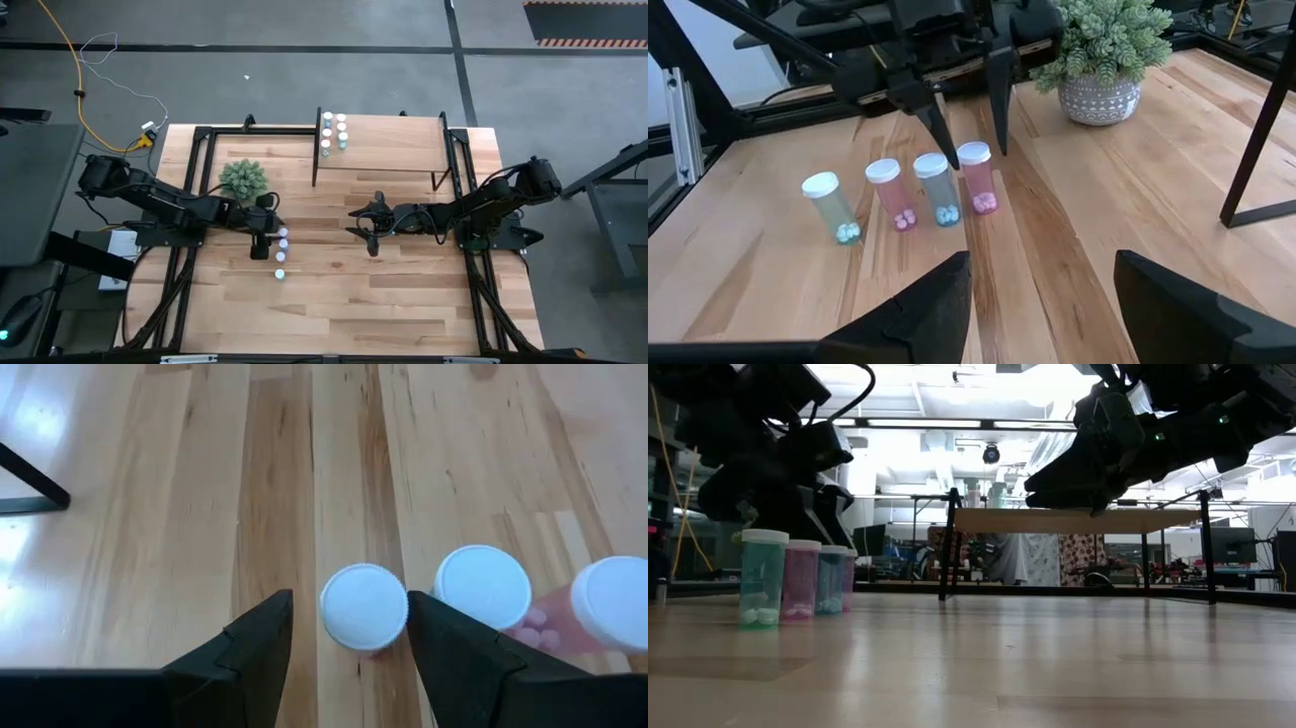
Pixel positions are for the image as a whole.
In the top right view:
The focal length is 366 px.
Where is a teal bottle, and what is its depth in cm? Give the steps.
Pixel: (832, 207)
Endpoints: (814, 173), (849, 244)
Size in the image = √((849 - 814)² + (244 - 173)²) = 79 px
True size ≈ 6.7 cm
Distance = focal length · true size / size in the image = 366 · 6.7 / 79 = 31.0 cm
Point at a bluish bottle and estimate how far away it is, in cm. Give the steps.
Pixel: (938, 188)
Endpoints: (926, 153), (950, 224)
Size in the image = √((950 - 926)² + (224 - 153)²) = 75 px
True size ≈ 6.4 cm
Distance = focal length · true size / size in the image = 366 · 6.4 / 75 = 31.2 cm
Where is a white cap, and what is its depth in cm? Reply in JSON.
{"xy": [974, 153], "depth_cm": 29.5}
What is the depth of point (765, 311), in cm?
26.9
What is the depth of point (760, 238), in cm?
33.8
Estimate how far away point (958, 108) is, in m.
0.511
